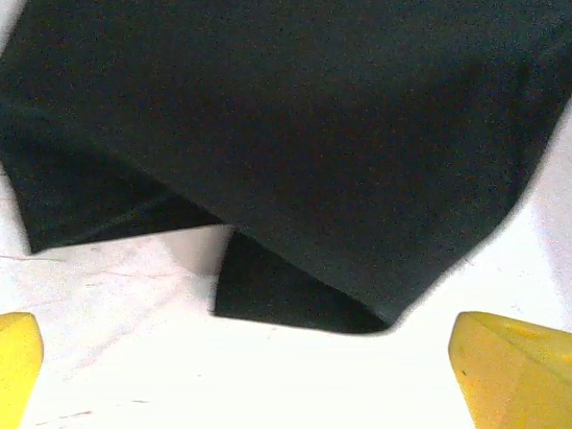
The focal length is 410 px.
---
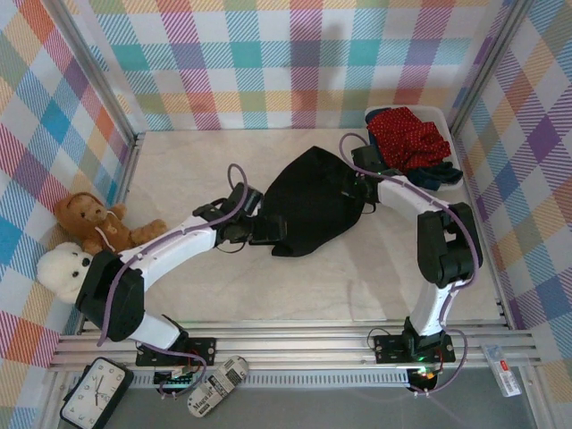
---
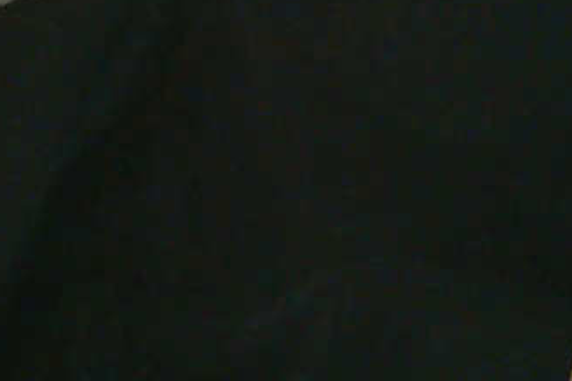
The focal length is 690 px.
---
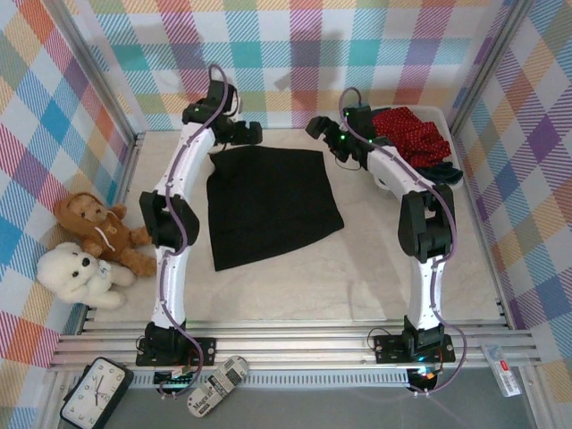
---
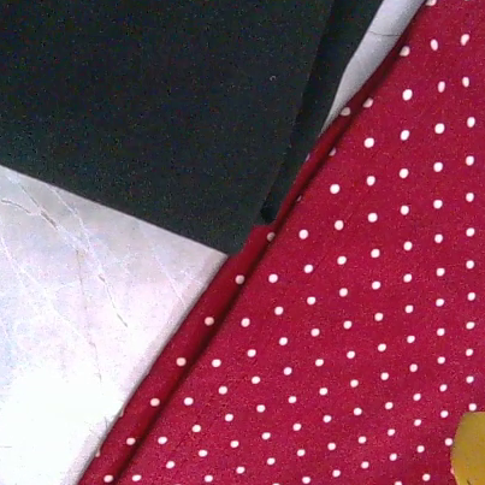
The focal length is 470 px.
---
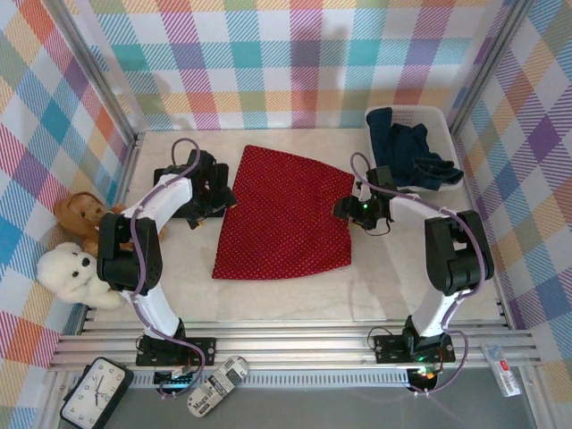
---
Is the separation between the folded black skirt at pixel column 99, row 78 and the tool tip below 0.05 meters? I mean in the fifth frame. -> no
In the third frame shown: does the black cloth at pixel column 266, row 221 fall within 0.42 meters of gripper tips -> yes
